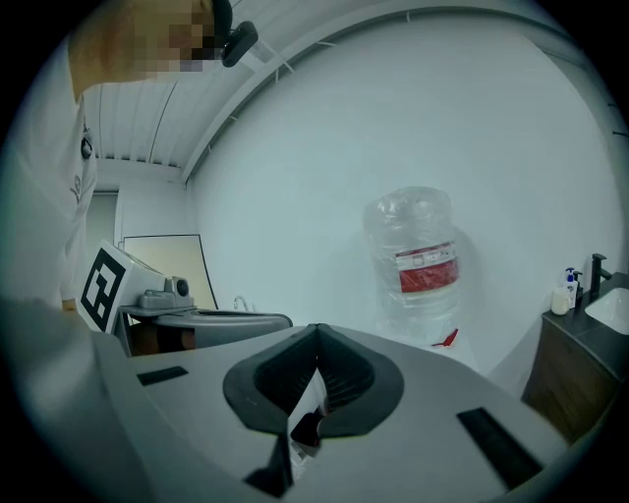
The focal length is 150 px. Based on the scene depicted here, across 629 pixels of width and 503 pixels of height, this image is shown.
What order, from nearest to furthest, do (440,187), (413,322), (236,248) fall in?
(413,322), (440,187), (236,248)

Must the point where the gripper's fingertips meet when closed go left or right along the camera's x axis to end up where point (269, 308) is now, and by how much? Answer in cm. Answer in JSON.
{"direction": "left", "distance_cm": 30.7}

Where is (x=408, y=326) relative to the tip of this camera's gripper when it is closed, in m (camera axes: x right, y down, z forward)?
(0.245, 0.145, 0.216)

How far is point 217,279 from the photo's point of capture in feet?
4.394

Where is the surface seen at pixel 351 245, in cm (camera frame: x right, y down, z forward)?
(15.6, -2.2, 64.3)

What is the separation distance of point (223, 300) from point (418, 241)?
5.325ft

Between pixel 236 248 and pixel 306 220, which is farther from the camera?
pixel 236 248

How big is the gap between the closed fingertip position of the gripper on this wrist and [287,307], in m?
0.829

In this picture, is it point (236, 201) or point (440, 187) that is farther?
point (236, 201)

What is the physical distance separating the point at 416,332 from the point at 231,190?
4.766 ft

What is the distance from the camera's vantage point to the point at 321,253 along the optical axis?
72.0 cm

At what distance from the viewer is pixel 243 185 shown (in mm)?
1020

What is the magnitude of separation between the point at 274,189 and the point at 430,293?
901 millimetres

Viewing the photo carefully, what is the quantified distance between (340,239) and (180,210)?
7.427 ft

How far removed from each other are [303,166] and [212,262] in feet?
4.344

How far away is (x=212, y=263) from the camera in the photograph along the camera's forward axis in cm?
137.1

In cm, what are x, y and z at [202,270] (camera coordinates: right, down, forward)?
(-128.9, 23.5, 145.1)

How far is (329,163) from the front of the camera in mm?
666

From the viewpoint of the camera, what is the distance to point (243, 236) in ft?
3.419

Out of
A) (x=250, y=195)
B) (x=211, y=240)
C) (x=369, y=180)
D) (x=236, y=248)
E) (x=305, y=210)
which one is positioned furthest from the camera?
(x=211, y=240)

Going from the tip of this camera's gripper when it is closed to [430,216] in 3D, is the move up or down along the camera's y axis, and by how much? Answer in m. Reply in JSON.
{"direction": "up", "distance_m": 0.132}

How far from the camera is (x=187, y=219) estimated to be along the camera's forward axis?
166.9 centimetres

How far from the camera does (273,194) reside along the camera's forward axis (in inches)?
33.80

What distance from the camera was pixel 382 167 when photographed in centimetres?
54.8

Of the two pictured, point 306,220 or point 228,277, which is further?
point 228,277

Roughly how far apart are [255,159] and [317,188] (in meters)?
0.618

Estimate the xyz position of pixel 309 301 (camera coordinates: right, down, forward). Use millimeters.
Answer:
(-37, 276, 779)
